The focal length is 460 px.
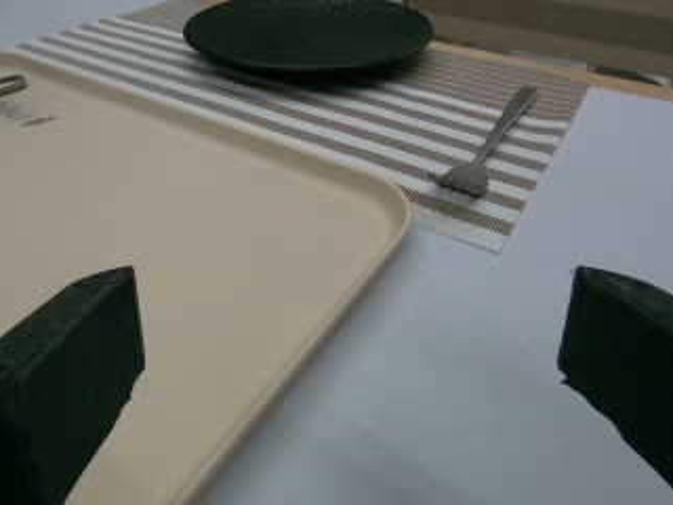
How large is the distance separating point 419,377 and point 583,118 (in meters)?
0.248

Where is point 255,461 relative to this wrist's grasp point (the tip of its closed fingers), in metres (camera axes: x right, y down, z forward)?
(-0.026, 0.057, 0.024)

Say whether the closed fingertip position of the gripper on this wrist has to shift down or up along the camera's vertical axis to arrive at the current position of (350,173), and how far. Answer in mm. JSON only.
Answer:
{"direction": "up", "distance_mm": 47}

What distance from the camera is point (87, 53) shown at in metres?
0.384

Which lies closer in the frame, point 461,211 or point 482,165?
point 461,211

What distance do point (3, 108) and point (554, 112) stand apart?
0.380 m

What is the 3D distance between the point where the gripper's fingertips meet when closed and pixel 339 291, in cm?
7.5

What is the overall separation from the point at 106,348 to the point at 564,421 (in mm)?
143

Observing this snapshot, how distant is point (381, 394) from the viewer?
0.513ft

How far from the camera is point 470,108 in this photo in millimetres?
324

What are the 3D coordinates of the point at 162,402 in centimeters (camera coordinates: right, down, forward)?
(-5.7, 5.0, 14.7)

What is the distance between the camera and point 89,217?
0.215 meters

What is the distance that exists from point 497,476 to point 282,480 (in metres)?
0.064

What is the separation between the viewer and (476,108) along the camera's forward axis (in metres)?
0.325

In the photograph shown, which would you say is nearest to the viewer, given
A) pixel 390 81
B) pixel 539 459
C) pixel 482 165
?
pixel 539 459

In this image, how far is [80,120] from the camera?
288 mm

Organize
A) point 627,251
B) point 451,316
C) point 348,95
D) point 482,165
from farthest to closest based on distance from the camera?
point 348,95, point 482,165, point 627,251, point 451,316

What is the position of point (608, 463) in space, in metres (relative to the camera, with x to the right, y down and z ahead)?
(0.083, 0.065, 0.144)

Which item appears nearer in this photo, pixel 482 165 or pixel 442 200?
pixel 442 200

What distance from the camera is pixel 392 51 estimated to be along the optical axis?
35.8cm

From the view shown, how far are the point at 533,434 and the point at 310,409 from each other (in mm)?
72

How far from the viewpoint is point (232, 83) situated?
344 mm

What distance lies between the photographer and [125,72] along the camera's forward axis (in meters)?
0.354

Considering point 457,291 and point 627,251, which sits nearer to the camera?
point 457,291

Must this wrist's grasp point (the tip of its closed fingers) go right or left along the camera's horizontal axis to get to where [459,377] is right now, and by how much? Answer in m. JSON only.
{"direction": "right", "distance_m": 0.041}

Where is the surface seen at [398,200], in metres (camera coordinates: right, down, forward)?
(0.029, -0.024, 0.219)

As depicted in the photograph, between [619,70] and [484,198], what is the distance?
1.286 m
